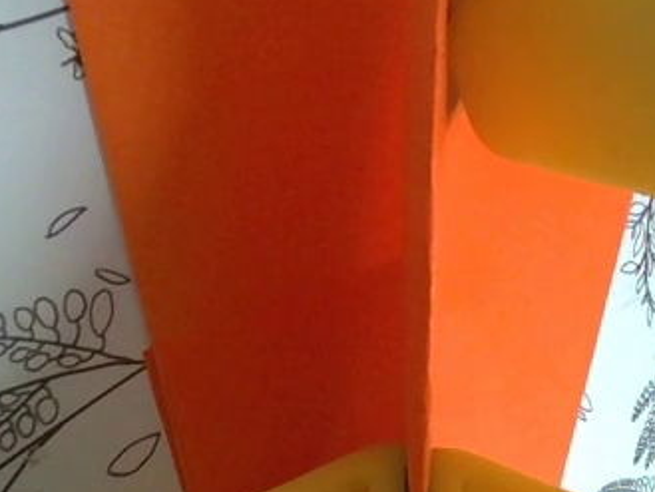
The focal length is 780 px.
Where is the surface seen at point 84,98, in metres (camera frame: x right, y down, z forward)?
(-0.027, -0.017, 0.089)

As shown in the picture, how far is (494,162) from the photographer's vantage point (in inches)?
4.64

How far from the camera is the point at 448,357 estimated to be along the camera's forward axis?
0.113 m

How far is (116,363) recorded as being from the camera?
0.296ft

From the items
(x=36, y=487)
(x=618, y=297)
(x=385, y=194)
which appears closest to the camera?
(x=36, y=487)

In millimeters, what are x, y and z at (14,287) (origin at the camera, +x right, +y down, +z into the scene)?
(-32, 4, 85)

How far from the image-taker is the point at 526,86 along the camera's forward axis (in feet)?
0.228

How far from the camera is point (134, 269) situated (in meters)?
0.091

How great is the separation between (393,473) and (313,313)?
0.025 meters

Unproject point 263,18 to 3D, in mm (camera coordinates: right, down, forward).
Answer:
(-8, -29, 98)

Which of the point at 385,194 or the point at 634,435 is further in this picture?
the point at 634,435

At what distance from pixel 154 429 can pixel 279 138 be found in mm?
38

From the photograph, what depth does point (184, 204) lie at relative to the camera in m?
0.093

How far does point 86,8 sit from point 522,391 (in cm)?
8.3

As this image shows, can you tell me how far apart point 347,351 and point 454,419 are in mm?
23

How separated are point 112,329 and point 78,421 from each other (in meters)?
0.010

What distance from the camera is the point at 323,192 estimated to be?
0.335 feet

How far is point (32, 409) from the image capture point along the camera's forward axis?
3.37 inches

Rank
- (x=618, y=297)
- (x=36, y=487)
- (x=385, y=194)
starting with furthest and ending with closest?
(x=618, y=297) > (x=385, y=194) > (x=36, y=487)

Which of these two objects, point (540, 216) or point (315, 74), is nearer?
point (315, 74)

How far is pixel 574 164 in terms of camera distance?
0.069 meters

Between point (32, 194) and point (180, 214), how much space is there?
0.053 feet

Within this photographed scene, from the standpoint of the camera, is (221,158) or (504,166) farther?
(504,166)
